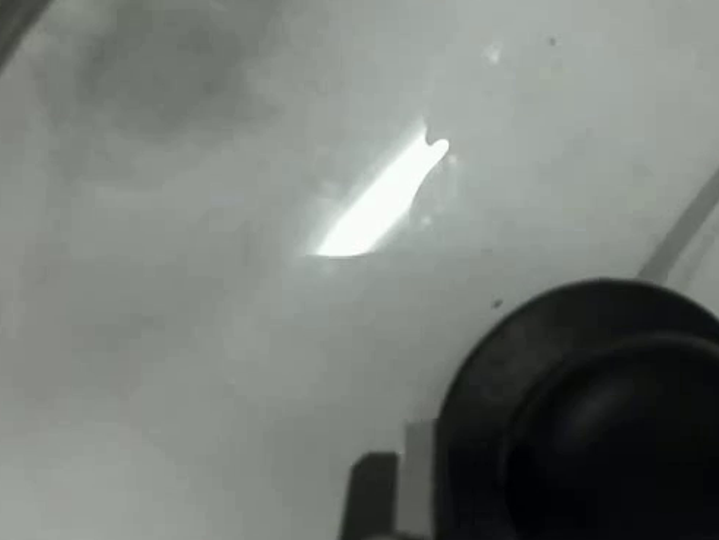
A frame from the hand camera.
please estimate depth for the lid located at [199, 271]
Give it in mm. Close to 209 mm.
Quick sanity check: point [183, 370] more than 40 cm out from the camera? No.
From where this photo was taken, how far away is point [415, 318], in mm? The camera is 212 mm from point [415, 318].
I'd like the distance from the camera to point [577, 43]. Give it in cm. Somewhere near 21.2 cm.
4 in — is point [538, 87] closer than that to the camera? No.
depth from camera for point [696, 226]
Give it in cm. Approximately 21.6 cm.
